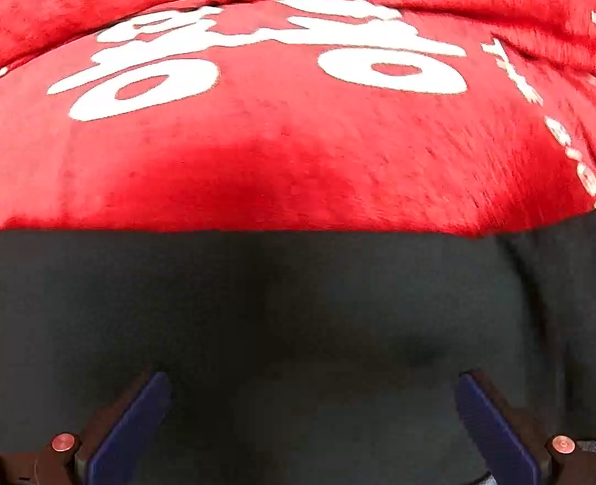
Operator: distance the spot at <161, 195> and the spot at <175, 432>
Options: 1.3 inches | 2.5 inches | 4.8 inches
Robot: 4.8 inches
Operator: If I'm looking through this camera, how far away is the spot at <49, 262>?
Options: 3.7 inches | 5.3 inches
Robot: 5.3 inches
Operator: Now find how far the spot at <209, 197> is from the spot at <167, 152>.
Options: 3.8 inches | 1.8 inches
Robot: 1.8 inches
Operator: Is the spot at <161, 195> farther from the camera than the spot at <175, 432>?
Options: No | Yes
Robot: Yes
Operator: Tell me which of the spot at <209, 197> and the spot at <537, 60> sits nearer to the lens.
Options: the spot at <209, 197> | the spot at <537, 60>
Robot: the spot at <209, 197>
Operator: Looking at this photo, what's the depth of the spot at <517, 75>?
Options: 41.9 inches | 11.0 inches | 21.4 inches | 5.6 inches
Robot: 11.0 inches
